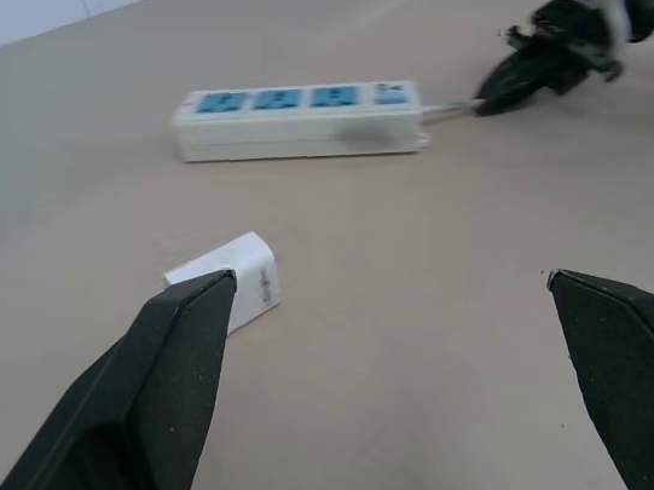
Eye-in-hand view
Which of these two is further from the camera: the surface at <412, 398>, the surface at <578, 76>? surface at <578, 76>
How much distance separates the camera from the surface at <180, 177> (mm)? 315
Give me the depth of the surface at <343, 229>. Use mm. 264
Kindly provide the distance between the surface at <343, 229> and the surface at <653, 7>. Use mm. 253
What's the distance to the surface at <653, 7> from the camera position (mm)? 300
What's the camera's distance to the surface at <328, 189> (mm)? 296
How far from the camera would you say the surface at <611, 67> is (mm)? 319
